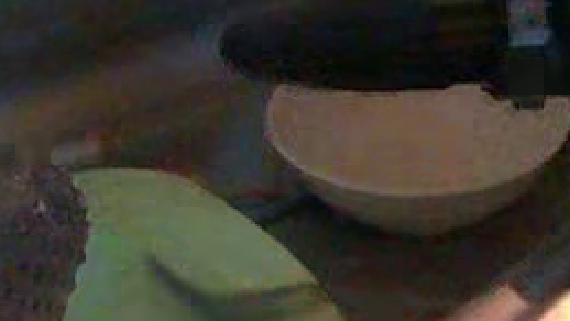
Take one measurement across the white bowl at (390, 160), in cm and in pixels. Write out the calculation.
Physical size ≈ 12.8 cm
Opposite edges: (287, 160), (546, 160)
Size in the image = 546 − 287 = 259 px
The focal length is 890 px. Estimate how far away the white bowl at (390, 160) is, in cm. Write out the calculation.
Depth = focal length × physical size / size in the image = 890 × 12.8 / 259 = 44.0 cm
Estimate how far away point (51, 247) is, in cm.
9.5
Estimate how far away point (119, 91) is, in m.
0.54
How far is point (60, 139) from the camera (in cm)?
50.9
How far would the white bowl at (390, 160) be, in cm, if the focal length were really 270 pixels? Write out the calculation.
Depth = focal length × physical size / size in the image = 270 × 12.8 / 259 = 13.3 cm
